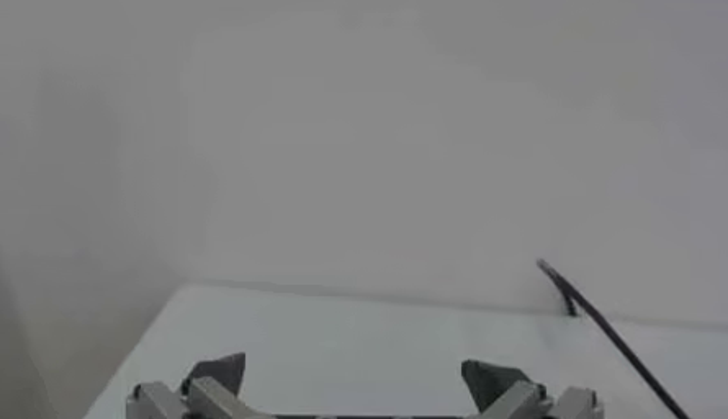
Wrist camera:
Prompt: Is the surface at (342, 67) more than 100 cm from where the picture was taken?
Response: no

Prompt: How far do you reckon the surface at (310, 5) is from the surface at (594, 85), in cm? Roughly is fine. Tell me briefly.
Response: Approximately 28 cm.

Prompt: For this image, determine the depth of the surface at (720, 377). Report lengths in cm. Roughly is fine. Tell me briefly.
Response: It's about 54 cm away.

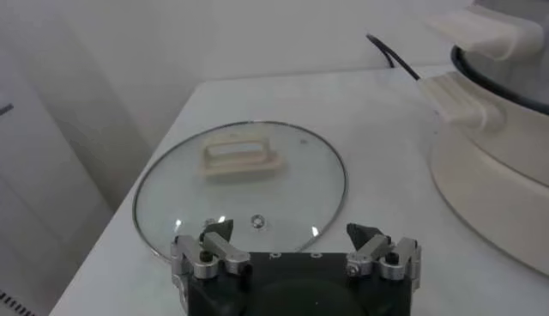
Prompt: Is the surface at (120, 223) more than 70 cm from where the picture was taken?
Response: no

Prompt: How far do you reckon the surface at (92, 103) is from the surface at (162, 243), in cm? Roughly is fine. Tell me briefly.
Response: Approximately 57 cm.

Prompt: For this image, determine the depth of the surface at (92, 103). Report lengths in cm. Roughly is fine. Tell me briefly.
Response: It's about 70 cm away.

